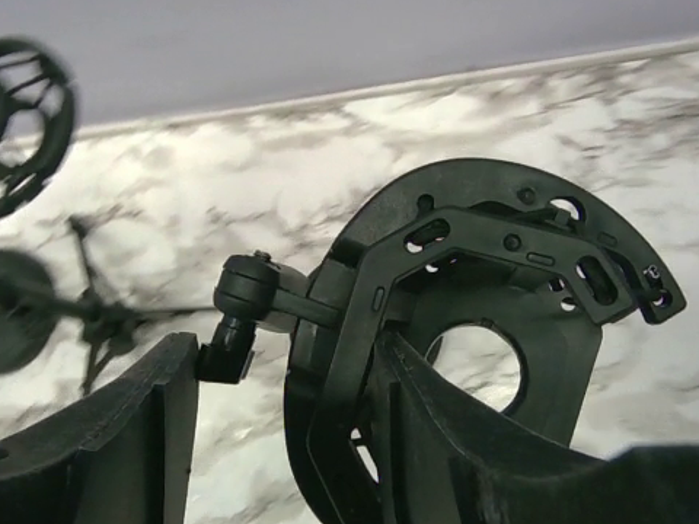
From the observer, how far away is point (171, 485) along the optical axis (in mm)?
105

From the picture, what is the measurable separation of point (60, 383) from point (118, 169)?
187 mm

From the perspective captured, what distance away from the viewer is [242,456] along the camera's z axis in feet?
1.361

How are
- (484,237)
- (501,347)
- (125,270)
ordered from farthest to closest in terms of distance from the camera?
(125,270) > (501,347) > (484,237)

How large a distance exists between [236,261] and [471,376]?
0.293 m

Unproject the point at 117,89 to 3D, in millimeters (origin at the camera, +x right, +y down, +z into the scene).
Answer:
(-189, -141, 453)

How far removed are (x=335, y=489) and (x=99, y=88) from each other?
414 mm

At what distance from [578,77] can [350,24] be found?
7.09 inches

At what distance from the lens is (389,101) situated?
0.462m

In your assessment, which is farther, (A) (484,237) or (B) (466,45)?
(B) (466,45)

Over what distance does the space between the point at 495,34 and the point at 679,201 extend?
175 millimetres

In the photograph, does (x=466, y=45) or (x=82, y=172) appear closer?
(x=466, y=45)

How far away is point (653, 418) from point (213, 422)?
304 millimetres

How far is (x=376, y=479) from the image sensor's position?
0.481 feet

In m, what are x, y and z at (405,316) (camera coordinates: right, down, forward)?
(0.015, 0.015, 0.156)

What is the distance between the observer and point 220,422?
42.3 centimetres

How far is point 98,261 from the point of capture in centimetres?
46.7

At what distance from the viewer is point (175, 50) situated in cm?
41.1

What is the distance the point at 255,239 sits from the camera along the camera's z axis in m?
0.452

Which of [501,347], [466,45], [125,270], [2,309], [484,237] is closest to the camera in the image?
[484,237]

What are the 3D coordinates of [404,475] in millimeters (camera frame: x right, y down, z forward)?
(9, 36, 97)

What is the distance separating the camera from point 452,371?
1.340 ft

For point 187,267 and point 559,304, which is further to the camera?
point 187,267
